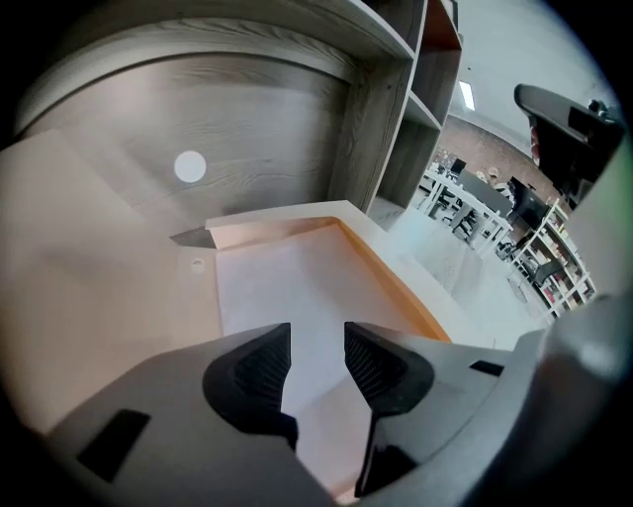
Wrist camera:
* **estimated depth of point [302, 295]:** 18.5 centimetres
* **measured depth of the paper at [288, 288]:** 18.8 centimetres
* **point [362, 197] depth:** 30.4 centimetres
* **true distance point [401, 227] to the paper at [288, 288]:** 34.6 centimetres
